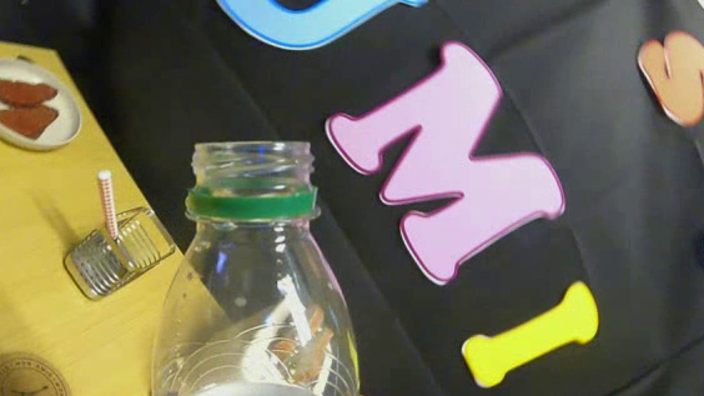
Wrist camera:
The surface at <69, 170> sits 49.6cm from the camera.
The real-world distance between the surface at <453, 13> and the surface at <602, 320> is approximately 69.2cm.
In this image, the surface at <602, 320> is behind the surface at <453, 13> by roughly 9.5cm.
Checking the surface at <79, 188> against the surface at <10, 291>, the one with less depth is the surface at <10, 291>.
